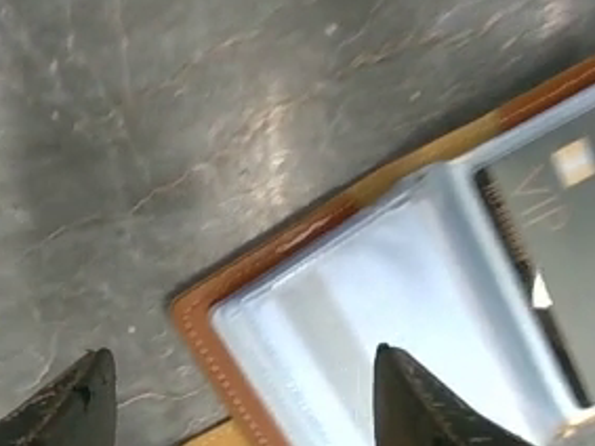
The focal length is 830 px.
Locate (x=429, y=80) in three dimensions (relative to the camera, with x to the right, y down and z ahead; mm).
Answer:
(35, -37, 222)

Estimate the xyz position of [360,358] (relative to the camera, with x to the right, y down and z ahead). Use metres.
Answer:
(0.017, 0.037, 0.225)

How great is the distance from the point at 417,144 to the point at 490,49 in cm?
3.2

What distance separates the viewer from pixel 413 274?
22.3 centimetres

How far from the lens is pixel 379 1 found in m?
0.213

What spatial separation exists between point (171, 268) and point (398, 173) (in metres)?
0.065

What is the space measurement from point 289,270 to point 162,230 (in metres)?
0.034

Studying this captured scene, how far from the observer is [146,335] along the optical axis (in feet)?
0.703

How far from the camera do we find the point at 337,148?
21.8 cm

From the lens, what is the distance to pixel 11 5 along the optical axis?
0.187 m

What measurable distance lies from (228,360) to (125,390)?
0.094 ft

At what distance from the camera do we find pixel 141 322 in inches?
8.40

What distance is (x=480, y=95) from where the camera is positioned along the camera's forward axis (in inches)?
8.94

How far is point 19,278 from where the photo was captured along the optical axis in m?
0.201

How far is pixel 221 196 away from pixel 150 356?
0.047m

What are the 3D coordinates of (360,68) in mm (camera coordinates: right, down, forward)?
(16, -39, 215)

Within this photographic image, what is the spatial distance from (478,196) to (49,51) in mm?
114

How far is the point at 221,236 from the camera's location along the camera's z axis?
21.4cm
